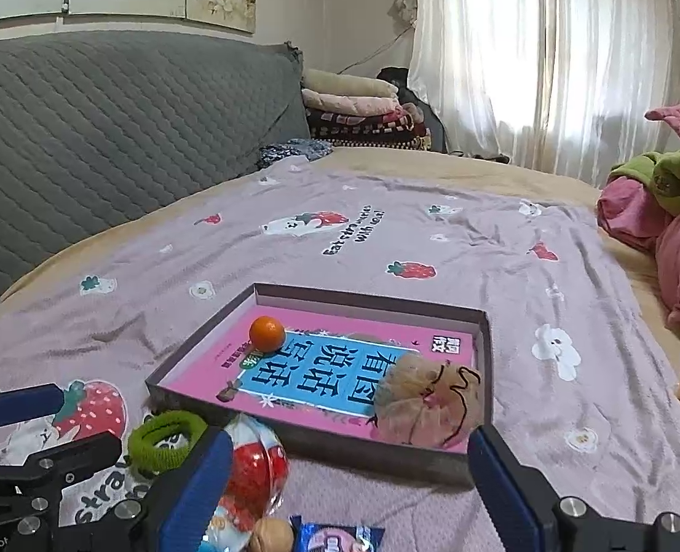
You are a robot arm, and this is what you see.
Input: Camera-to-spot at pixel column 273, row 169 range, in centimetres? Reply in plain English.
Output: Measured from the camera, the spot at pixel column 273, row 169 is 112.2 cm away.
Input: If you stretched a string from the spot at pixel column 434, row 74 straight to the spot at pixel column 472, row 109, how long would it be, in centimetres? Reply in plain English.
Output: Taking depth into account, the spot at pixel column 434, row 74 and the spot at pixel column 472, row 109 are 38.0 cm apart.
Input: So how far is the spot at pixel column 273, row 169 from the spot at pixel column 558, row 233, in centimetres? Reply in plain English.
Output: The Euclidean distance from the spot at pixel column 273, row 169 to the spot at pixel column 558, row 233 measures 81.4 cm.
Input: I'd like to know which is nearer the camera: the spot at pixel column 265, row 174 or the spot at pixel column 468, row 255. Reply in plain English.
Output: Between the spot at pixel column 265, row 174 and the spot at pixel column 468, row 255, the one that comes first in depth is the spot at pixel column 468, row 255.
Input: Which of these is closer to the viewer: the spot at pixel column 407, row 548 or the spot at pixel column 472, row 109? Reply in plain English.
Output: Of the spot at pixel column 407, row 548 and the spot at pixel column 472, row 109, the shallower in depth is the spot at pixel column 407, row 548.
